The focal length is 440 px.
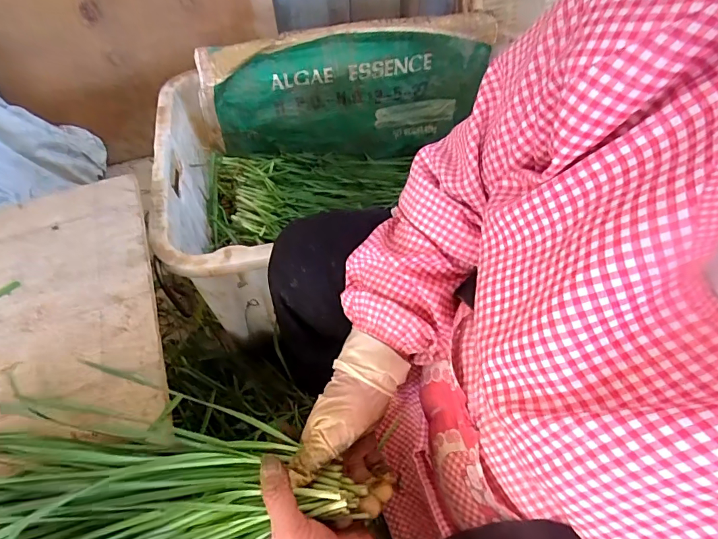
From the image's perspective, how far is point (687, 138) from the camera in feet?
0.591

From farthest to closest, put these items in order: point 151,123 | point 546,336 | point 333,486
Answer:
point 151,123
point 333,486
point 546,336

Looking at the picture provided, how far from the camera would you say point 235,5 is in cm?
102.2

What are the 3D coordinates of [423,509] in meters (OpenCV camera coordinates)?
(0.071, 0.267, 0.480)

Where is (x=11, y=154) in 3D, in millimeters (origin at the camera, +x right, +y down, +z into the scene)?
(-735, -243, 915)

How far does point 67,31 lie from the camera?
3.165 ft

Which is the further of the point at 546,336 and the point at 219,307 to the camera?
the point at 219,307

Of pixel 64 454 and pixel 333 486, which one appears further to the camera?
pixel 64 454

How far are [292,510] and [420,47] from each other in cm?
78.9

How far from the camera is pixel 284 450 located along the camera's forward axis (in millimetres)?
351

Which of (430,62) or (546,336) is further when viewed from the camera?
(430,62)

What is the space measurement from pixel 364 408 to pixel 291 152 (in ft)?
2.318

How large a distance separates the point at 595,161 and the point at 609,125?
0.017 m

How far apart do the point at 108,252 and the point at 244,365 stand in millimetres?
273

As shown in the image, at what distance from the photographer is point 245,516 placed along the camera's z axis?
0.311 m

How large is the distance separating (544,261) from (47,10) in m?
1.161

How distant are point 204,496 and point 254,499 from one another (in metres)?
0.038

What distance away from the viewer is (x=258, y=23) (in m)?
1.061

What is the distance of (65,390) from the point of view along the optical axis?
41.2cm

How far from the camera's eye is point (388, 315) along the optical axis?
360 millimetres

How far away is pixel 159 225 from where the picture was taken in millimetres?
564

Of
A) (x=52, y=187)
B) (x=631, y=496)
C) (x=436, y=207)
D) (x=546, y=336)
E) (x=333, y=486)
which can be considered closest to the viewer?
(x=631, y=496)

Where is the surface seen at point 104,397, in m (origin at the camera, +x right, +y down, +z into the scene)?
(-0.243, 0.123, 0.407)
